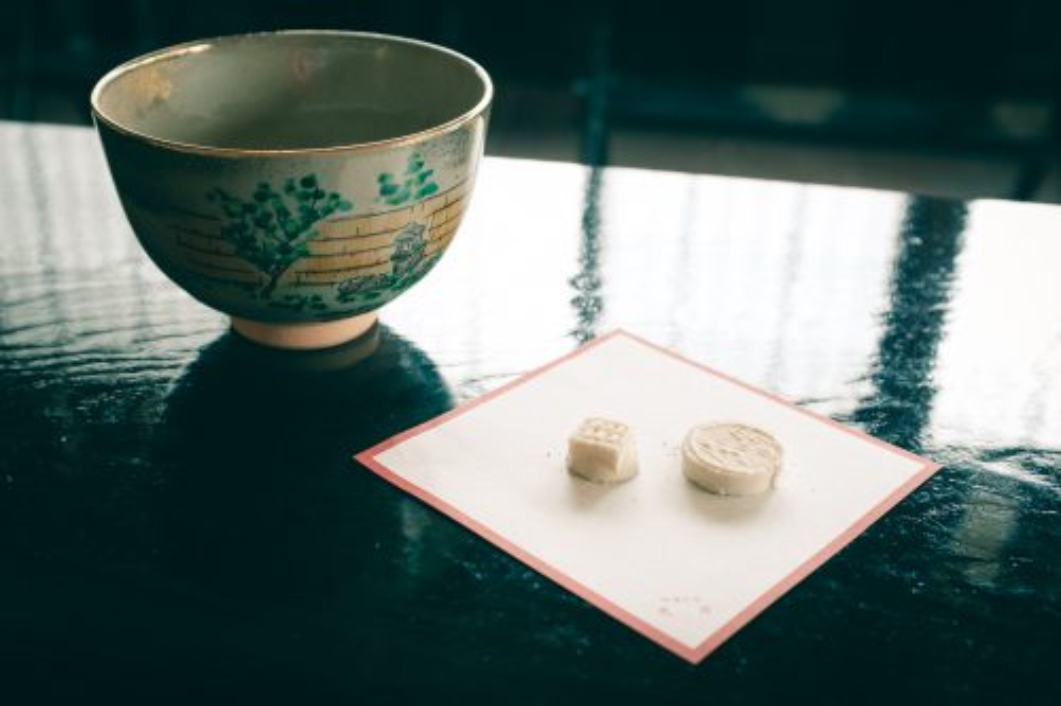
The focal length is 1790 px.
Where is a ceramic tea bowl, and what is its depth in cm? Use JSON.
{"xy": [296, 172], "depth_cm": 50.6}
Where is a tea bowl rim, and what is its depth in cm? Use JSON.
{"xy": [302, 149], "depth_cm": 58.0}
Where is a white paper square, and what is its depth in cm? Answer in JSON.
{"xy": [652, 514], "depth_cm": 49.1}
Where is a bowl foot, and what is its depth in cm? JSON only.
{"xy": [304, 331], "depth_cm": 56.3}
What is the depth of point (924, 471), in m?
0.510
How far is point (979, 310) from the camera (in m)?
0.605
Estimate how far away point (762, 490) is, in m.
0.500
